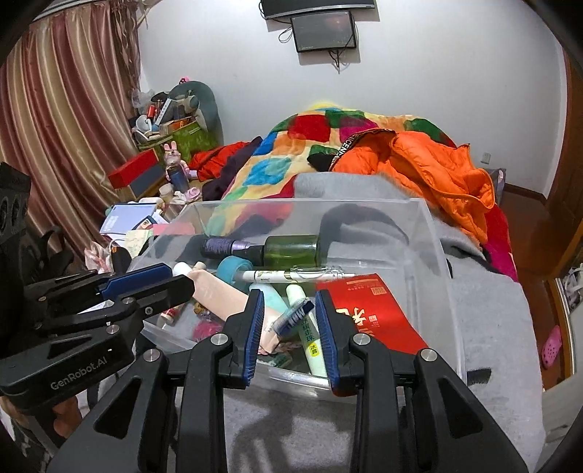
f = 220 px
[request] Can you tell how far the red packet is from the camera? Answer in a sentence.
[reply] Measured from the camera, the red packet is 5.4 in away.
